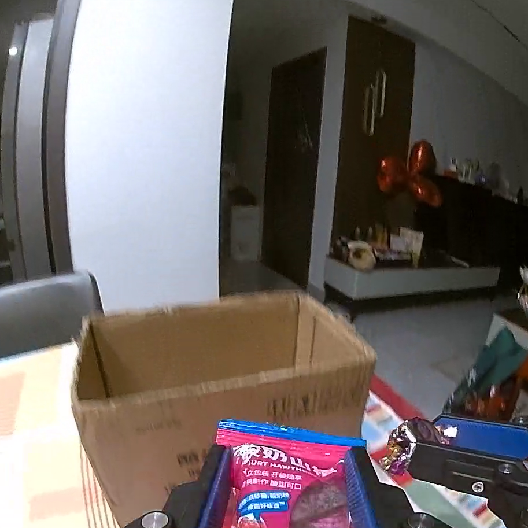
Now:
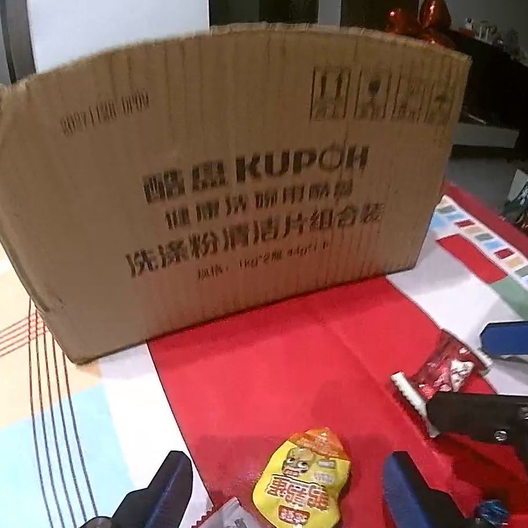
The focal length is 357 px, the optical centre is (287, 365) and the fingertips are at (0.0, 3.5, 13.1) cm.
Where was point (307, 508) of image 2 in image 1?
out of view
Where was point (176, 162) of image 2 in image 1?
[194, 448]
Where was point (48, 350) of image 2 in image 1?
[103, 516]
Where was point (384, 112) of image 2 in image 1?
[313, 411]
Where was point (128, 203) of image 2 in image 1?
[168, 465]
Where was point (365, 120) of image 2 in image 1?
[301, 417]
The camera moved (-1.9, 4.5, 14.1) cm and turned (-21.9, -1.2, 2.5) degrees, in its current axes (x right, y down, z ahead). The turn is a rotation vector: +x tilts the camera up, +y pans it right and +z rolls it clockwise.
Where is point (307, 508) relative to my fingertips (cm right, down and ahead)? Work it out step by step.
In image 1: out of view, so can't triangulate
Depth by eye: about 12.5 cm
Right of the camera: about 0.8 cm
Down from the camera: about 5.3 cm
Offset = (right, down, depth) - fingertips = (0.8, 5.3, 12.5) - (0.0, 3.5, 13.1) = (0.8, 1.8, -0.6) cm
Between the fingers? maybe
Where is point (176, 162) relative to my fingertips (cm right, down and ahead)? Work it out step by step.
In image 1: (194, 448)
Lens distortion: too large to triangulate
Depth by eye: about 11.7 cm
Right of the camera: about -4.3 cm
Down from the camera: about -7.8 cm
Offset = (right, down, depth) - fingertips = (-4.3, -7.8, 11.7) - (0.0, 3.5, 13.1) = (-4.3, -11.3, -1.4) cm
Between the fingers? no
